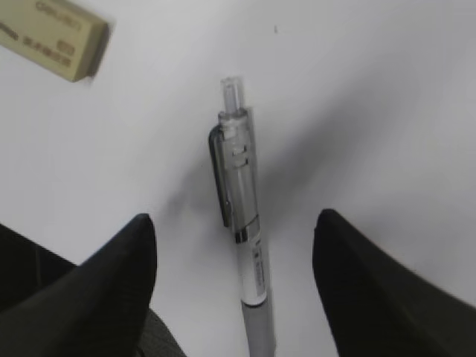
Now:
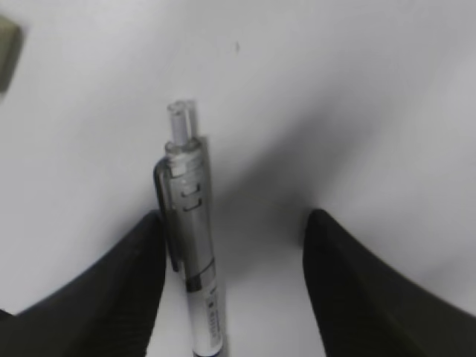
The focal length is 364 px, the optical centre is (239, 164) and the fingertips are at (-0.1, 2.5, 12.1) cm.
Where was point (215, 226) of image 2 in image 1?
[259, 186]
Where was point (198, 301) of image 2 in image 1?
[246, 251]
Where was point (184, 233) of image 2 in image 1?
[233, 190]
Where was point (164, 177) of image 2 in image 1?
[217, 141]
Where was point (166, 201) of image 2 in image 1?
[218, 162]
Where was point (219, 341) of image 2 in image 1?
[264, 291]
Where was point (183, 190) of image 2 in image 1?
[233, 150]
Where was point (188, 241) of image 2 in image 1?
[236, 196]
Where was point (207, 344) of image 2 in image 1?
[253, 293]
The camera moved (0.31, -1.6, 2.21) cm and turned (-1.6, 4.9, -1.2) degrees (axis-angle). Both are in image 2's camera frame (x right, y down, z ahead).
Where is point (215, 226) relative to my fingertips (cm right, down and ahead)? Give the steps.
Match in image 1: (259, 186)
Lens distortion: small
Without the rotation = (259, 186) rotated by (1.6, -4.9, 1.2) degrees = (227, 176)
Disparity in y = 176 - 226 = -50 px
Pixels from centre = 176 - 164 = 12 px
Depth = (focal length × move down - pixels from centre × move ahead) / disparity = (364 × (-1.6) - 12 × 2.21) / (-50) = (-582.4 - 26.52) / (-50) = -608.92 / (-50) = 12.2 cm
Right of the camera = (x - centre x) × depth / focal length = (215 - 239) × 12.2 / 364 = -0.8 cm
Down from the camera = (y - centre y) × depth / focal length = (226 - 164) × 12.2 / 364 = 2.1 cm
From the fingertips = (right, down, depth) - fingertips = (-0.8, 2.1, 12.2) - (-0.1, 2.5, 12.1) = (-0.7, -0.4, 0.1) cm
Would the fingertips close on that exact spot? yes
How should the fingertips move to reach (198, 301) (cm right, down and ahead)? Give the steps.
Match in image 1: (246, 251)
Lens distortion: small
Without the rotation = (246, 251) rotated by (1.6, -4.9, 1.2) degrees = (213, 240)
Disparity in y = 240 - 301 = -61 px
Pixels from centre = 240 - 164 = 76 px
Depth = (focal length × move down - pixels from centre × move ahead) / disparity = (364 × (-1.6) - 76 × 2.21) / (-61) = (-582.4 - 167.96) / (-61) = -750.36 / (-61) = 12.3 cm
Right of the camera = (x - centre x) × depth / focal length = (198 - 239) × 12.3 / 364 = -1.4 cm
Down from the camera = (y - centre y) × depth / focal length = (301 - 164) × 12.3 / 364 = 4.6 cm
From the fingertips = (right, down, depth) - fingertips = (-1.4, 4.6, 12.3) - (-0.1, 2.5, 12.1) = (-1.3, 2.1, 0.2) cm
Would the fingertips close on that exact spot? no
